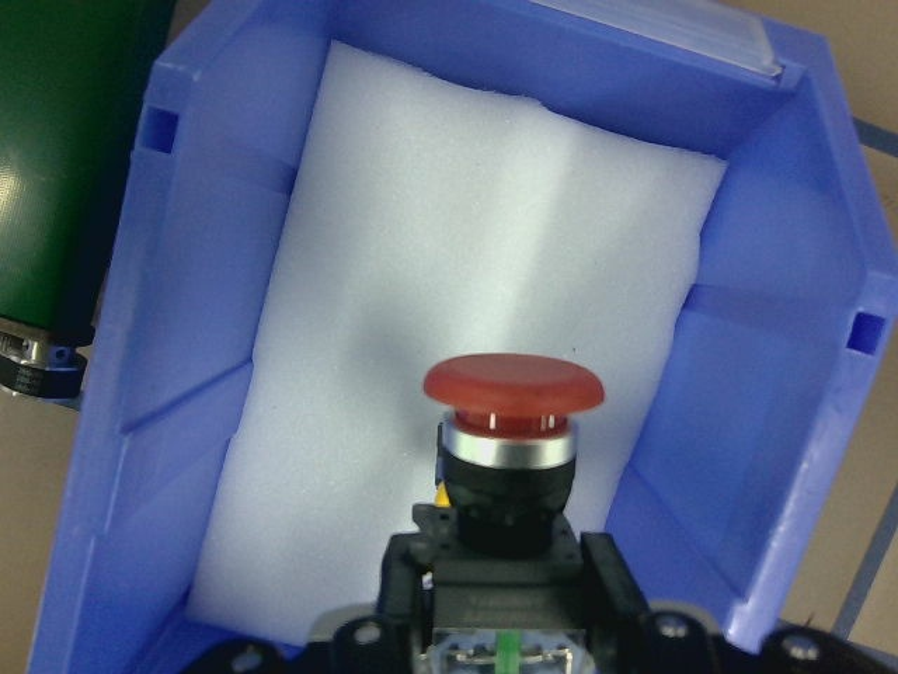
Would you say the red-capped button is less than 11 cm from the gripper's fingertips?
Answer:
Yes.
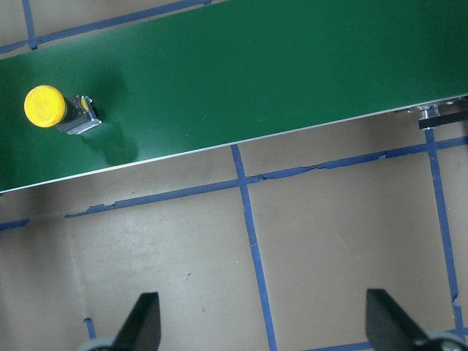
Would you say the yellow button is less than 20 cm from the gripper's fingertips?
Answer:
No.
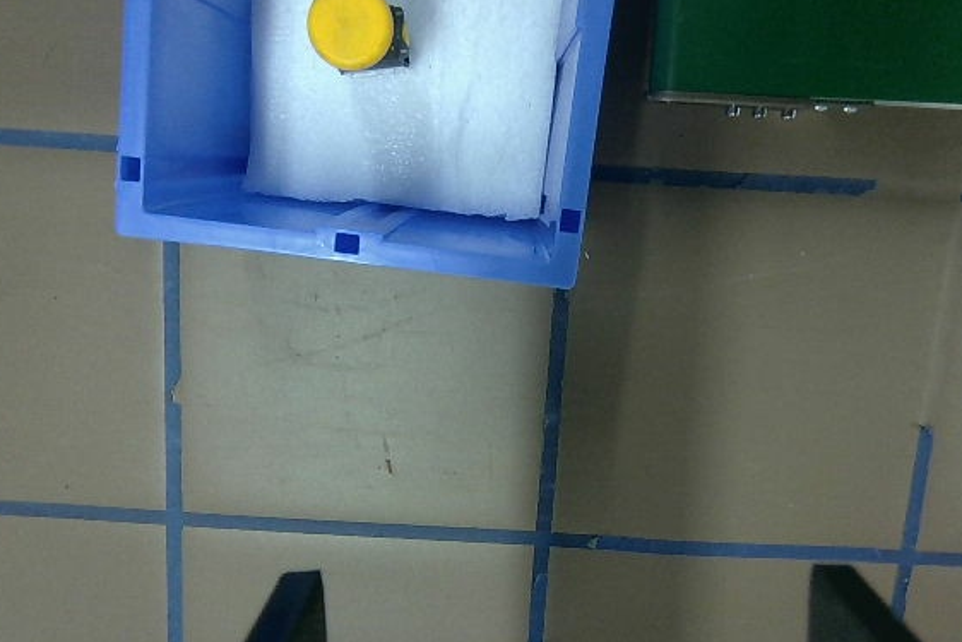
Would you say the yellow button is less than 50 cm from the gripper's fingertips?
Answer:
Yes.
